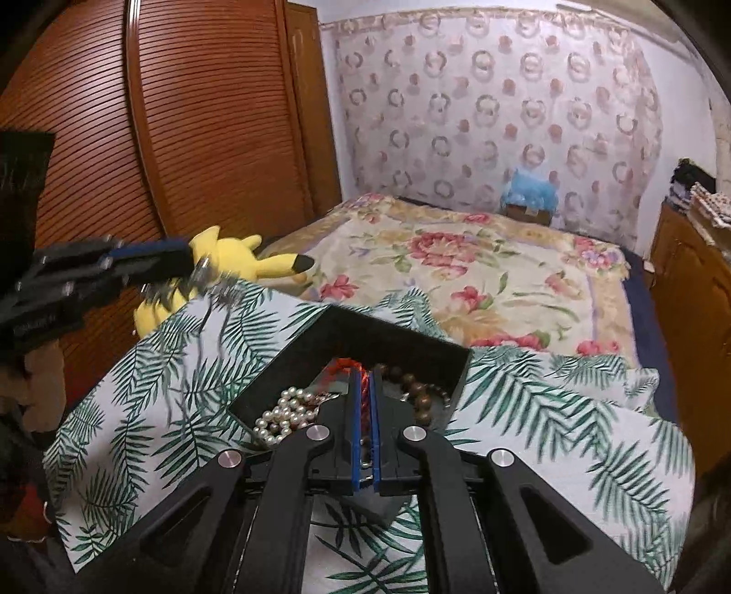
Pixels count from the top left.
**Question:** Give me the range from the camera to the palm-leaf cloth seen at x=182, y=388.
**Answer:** 0.257 m

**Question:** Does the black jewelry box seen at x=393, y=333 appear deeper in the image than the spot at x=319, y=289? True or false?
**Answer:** false

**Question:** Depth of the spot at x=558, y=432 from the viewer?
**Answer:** 0.172 m

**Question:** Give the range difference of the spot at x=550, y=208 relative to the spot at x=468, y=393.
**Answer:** 1.165 m

